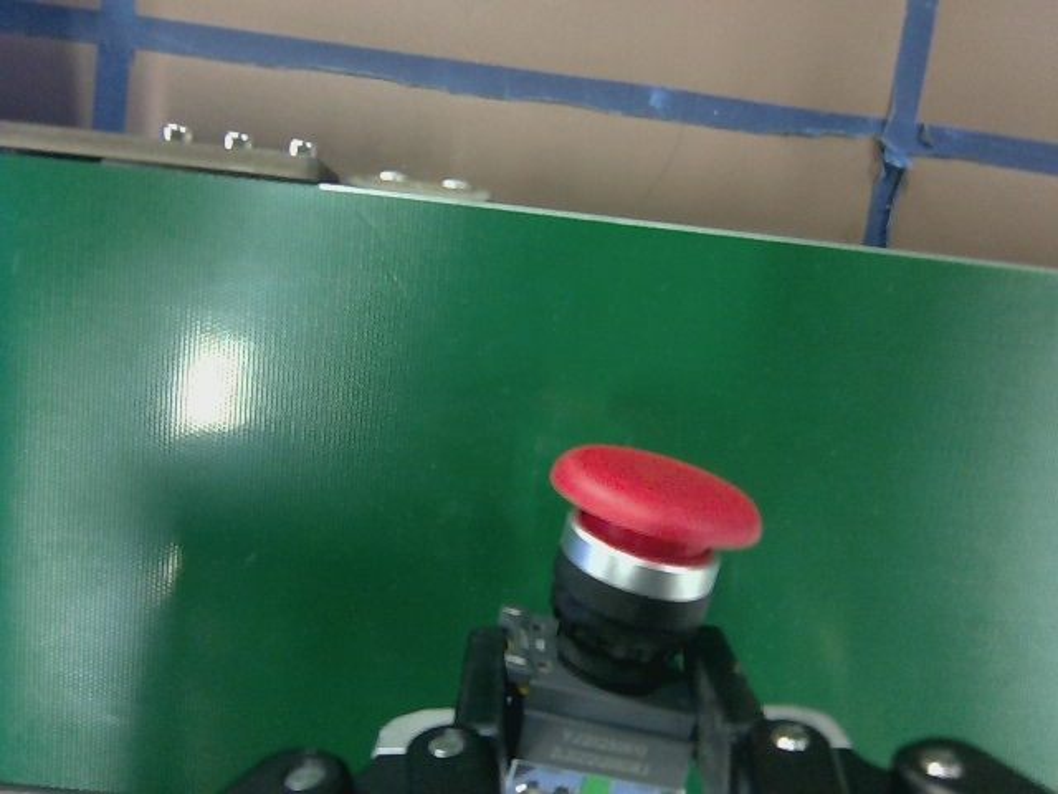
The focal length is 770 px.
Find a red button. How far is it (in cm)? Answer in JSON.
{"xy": [658, 508], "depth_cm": 13.6}
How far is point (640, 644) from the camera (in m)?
0.14
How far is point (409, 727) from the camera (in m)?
0.17
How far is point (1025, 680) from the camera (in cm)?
19.4
